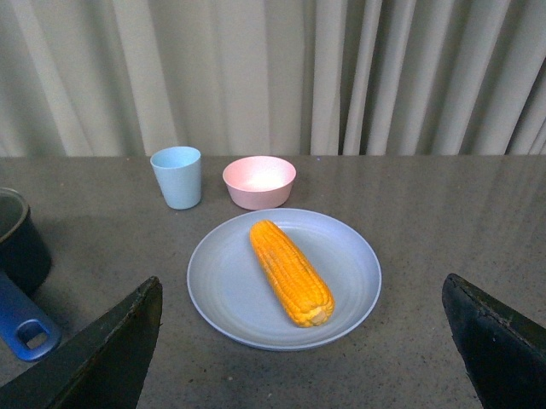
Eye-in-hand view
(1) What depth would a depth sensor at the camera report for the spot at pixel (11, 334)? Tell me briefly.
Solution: Estimated at 261 millimeters.
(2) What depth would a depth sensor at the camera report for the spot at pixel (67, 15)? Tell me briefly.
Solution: Estimated at 577 millimeters.
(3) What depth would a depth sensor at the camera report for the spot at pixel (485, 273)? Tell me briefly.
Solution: Estimated at 432 millimeters.
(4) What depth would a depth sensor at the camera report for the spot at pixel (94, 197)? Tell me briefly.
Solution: Estimated at 595 millimeters.
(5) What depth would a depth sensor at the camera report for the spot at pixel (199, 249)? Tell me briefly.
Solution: Estimated at 427 millimeters.
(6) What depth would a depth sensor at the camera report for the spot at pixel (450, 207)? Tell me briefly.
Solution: Estimated at 563 millimeters.
